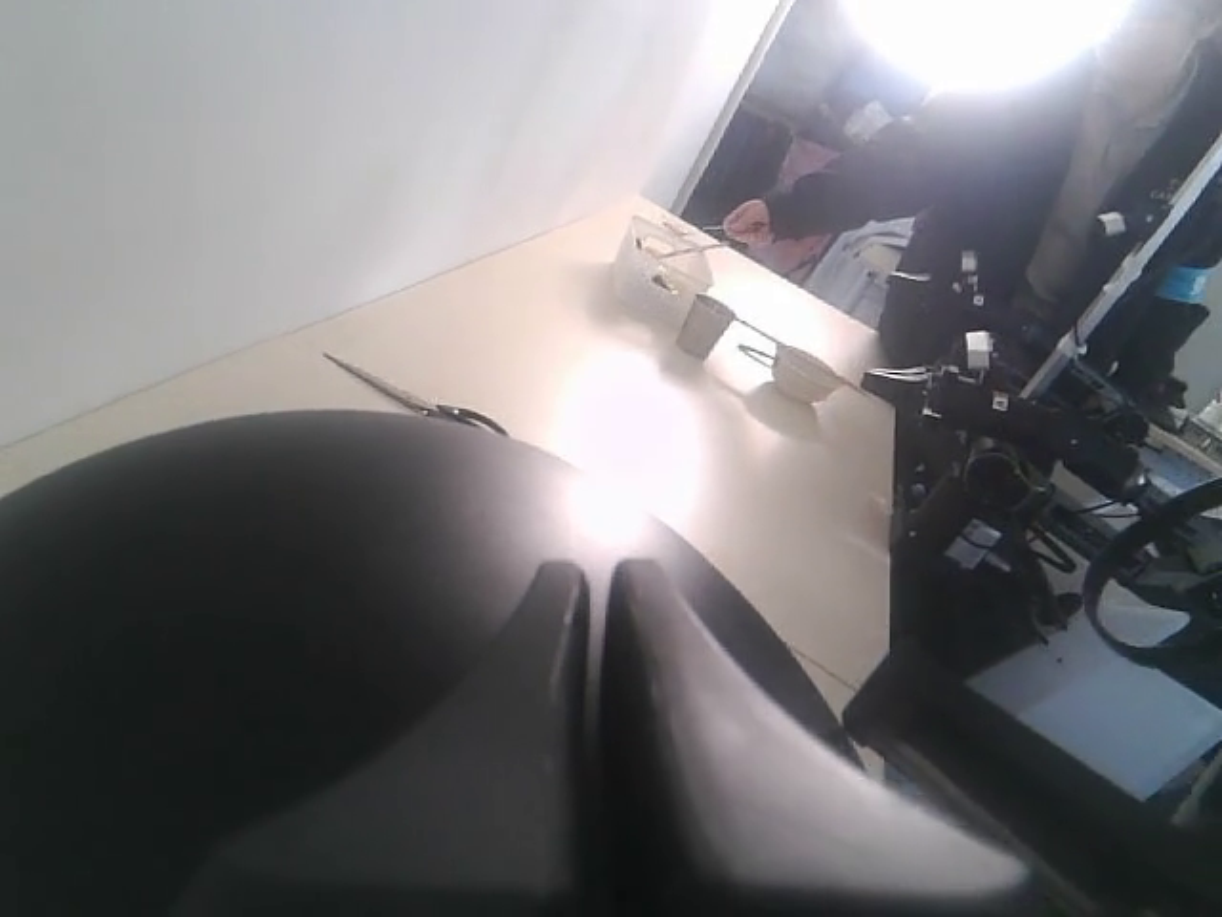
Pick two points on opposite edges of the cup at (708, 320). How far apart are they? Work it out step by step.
Actual size ~ 7.8 cm
Edge pixels: (691, 354), (718, 301)
Size in pixels = sqrt((718 - 691)**2 + (354 - 301)**2) = 59 px
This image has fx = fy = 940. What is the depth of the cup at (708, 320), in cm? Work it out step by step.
Depth = focal length * actual size / size in pixels = 940 * 7.8 / 59 = 124.3 cm
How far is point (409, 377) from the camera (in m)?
0.86
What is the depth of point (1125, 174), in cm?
126.2
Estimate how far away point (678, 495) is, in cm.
93.8
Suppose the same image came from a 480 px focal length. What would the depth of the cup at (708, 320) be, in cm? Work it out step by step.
Depth = focal length * actual size / size in pixels = 480 * 7.8 / 59 = 63.5 cm
